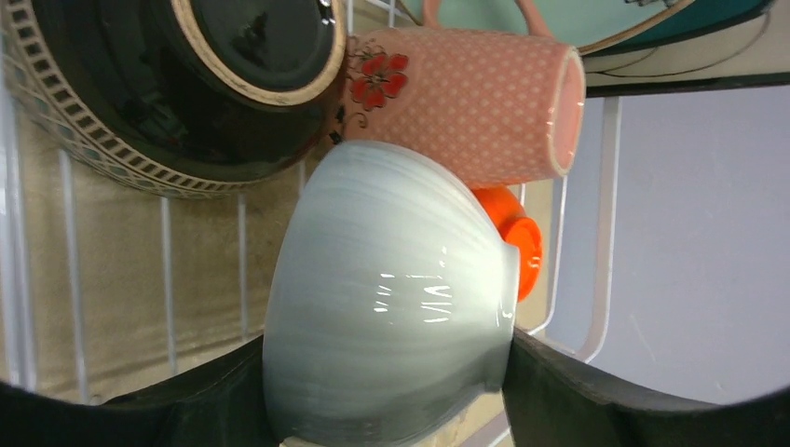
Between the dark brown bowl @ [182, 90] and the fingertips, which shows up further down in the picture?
The fingertips.
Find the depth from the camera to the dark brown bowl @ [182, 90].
10.5 cm.
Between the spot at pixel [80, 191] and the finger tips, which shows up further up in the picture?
The spot at pixel [80, 191].
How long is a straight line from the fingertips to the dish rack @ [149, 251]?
11.3 cm.
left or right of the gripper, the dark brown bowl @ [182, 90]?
Left.
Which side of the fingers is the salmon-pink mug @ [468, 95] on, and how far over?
Right by 2.9 cm.
